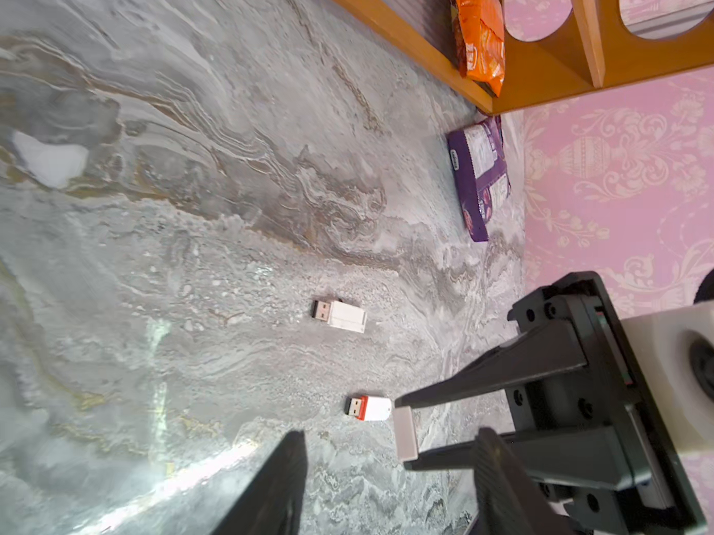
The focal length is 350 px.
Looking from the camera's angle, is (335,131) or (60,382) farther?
(335,131)

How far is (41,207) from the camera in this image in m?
0.145

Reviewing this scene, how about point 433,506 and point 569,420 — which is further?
point 433,506

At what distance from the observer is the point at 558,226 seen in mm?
715

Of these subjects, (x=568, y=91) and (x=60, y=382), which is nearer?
(x=60, y=382)

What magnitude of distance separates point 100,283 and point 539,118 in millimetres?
834

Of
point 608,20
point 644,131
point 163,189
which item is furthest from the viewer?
point 644,131

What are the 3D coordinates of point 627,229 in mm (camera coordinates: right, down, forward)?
(539, -72, 637)

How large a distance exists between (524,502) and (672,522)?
4.78 inches

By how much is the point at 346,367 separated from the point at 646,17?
30.50 inches

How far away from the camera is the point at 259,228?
0.217m

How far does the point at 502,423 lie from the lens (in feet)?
1.930

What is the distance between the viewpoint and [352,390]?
0.937 ft

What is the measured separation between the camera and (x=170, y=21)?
0.175 meters

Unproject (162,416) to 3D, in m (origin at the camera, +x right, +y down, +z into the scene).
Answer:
(-0.091, 0.066, 0.180)

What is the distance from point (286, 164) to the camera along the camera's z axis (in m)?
0.230

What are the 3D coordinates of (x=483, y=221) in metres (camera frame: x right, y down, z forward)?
(0.161, -0.055, 0.424)

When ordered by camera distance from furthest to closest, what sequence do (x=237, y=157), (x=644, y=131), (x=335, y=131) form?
(x=644, y=131) → (x=335, y=131) → (x=237, y=157)

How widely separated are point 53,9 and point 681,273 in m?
0.853

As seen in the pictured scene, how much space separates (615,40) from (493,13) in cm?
14.3

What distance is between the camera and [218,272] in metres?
0.198

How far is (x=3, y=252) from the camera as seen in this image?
0.137 m

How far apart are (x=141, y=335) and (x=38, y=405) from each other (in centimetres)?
3.9
